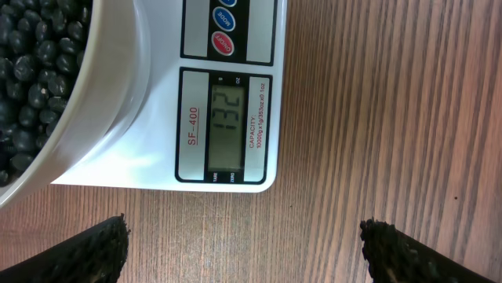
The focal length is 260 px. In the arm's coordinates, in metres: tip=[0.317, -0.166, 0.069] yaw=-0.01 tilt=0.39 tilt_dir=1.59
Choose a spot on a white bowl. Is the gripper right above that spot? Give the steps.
White bowl: at (107, 74)
Where the gripper would land: (251, 189)
Offset right in the picture: about -0.047 m
Offset up in the picture: about 0.056 m
Picture right, in the arm's axes = (cos(yaw), sin(yaw)) = (cos(-0.01), sin(-0.01)) = (1.000, -0.010)
Picture up, in the arm's axes = (-sin(yaw), cos(yaw)) = (0.010, 1.000)
Move = offset right * picture right + offset up * picture up = -0.047 * (1.000, -0.010) + 0.056 * (0.010, 1.000) = (-0.046, 0.056) m
Goal = tip + move = (0.317, -0.166) + (-0.046, 0.056) = (0.271, -0.110) m
Distance to move = sqrt((-0.046)^2 + 0.056^2) = 0.072 m
Lined up (within 0.02 m)? 0.072 >= 0.02, so no
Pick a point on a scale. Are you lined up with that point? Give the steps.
Scale: at (196, 145)
Where the gripper would land: (251, 189)
Offset right in the picture: about -0.034 m
Offset up in the picture: about 0.028 m
Picture right, in the arm's axes = (cos(yaw), sin(yaw)) = (cos(-0.01), sin(-0.01)) = (1.000, -0.010)
Picture up, in the arm's axes = (-sin(yaw), cos(yaw)) = (0.010, 1.000)
Move = offset right * picture right + offset up * picture up = -0.034 * (1.000, -0.010) + 0.028 * (0.010, 1.000) = (-0.034, 0.028) m
Goal = tip + move = (0.317, -0.166) + (-0.034, 0.028) = (0.283, -0.138) m
Distance to move = sqrt((-0.034)^2 + 0.028^2) = 0.044 m
Lined up (within 0.02 m)? 0.044 >= 0.02, so no
